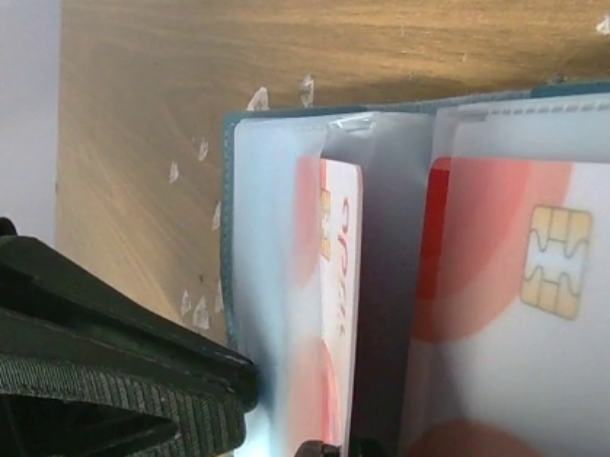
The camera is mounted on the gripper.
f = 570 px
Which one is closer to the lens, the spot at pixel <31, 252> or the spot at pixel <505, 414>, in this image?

the spot at pixel <505, 414>

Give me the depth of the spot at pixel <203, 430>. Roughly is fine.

approx. 13 cm

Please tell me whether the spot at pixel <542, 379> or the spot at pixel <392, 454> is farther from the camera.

the spot at pixel <392, 454>

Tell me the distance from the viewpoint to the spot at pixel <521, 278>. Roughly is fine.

approx. 6 cm

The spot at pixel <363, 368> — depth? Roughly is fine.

approx. 9 cm

